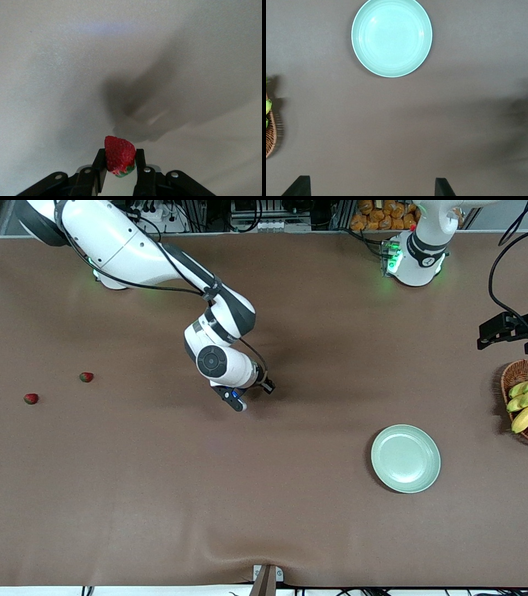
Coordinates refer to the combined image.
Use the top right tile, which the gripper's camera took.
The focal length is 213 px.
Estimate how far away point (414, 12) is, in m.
0.52
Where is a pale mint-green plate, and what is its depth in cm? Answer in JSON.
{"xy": [392, 34], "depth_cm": 53.5}
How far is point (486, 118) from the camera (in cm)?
61.0
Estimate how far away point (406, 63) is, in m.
0.55
